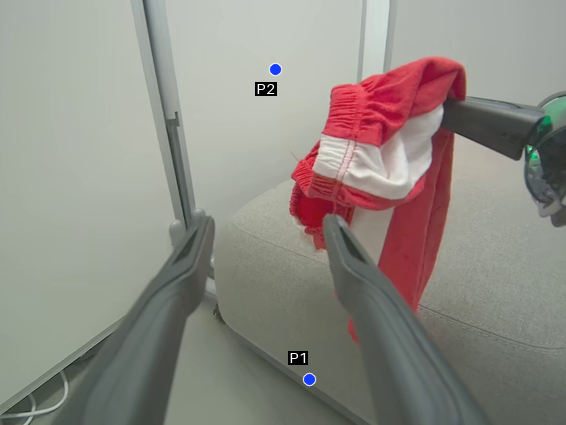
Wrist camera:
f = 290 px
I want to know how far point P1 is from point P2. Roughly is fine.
~33 inches.
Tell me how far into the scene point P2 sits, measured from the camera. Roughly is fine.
~36 inches.
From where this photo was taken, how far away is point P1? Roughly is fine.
~19 inches.
